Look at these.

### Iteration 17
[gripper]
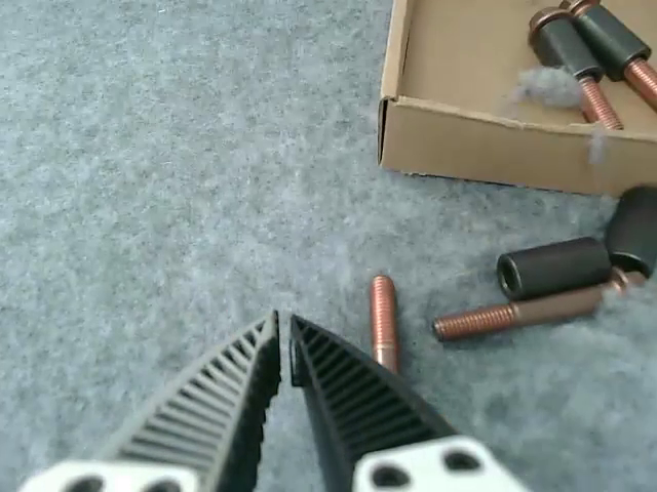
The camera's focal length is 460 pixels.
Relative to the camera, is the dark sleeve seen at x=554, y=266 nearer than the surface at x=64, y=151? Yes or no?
yes
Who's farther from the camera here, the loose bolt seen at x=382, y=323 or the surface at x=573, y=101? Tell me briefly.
The more distant is the surface at x=573, y=101.
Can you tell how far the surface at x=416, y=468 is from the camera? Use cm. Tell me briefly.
7.0 cm or so.

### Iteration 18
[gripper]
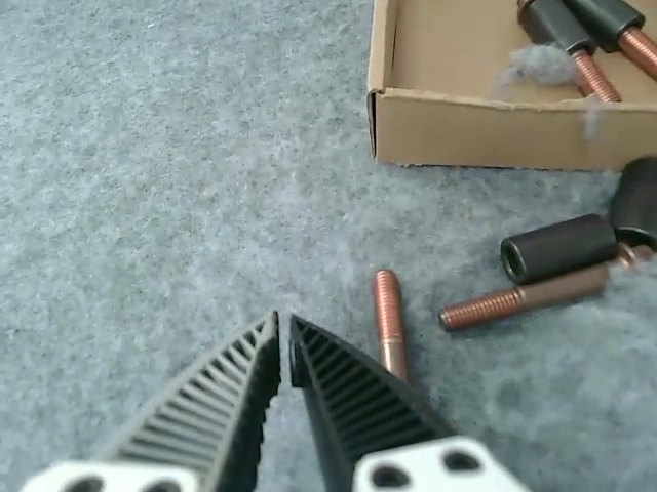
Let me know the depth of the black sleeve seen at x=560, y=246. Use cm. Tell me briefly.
The camera is 15.6 cm from the black sleeve seen at x=560, y=246.
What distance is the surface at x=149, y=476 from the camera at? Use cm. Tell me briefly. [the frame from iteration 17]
The depth is 6.9 cm.
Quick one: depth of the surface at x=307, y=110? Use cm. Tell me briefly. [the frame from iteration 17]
I'd say 21.9 cm.
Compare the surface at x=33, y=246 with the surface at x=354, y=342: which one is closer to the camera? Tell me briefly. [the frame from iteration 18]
The nearer one is the surface at x=354, y=342.
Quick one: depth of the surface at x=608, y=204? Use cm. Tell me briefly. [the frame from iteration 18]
It's roughly 17.4 cm from the lens.
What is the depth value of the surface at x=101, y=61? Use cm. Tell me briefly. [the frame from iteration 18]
Its depth is about 26.0 cm.
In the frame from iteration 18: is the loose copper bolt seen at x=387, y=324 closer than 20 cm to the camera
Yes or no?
yes
